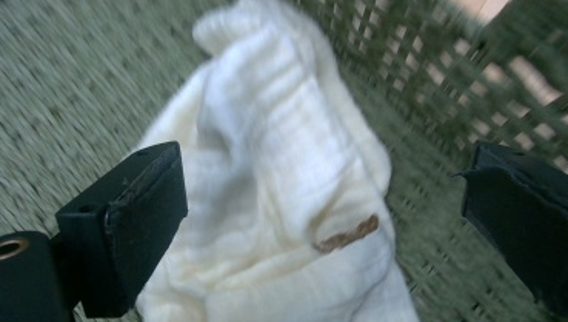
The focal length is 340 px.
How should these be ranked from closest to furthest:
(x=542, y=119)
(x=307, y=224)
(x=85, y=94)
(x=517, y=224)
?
(x=517, y=224), (x=542, y=119), (x=307, y=224), (x=85, y=94)

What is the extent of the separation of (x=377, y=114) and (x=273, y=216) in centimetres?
7.5

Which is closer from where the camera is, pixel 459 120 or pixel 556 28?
pixel 556 28

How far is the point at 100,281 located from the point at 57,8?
178 mm

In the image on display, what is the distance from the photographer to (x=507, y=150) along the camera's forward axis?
0.085 metres

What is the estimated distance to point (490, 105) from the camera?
12.1 cm

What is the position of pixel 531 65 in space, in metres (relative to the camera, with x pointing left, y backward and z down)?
(-0.075, -0.097, -0.029)

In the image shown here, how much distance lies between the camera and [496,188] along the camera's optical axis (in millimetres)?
81

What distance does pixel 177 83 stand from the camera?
0.172 metres

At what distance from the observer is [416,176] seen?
15.9 cm

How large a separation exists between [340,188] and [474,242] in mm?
71

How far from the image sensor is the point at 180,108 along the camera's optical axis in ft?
0.489

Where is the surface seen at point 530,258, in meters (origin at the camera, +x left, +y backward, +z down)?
(-0.054, -0.070, 0.021)

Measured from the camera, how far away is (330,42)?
17.3cm

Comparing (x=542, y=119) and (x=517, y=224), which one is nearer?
(x=517, y=224)

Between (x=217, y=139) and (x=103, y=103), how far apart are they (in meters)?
0.071

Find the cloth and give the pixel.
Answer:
(282,193)

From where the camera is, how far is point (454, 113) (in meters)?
0.139
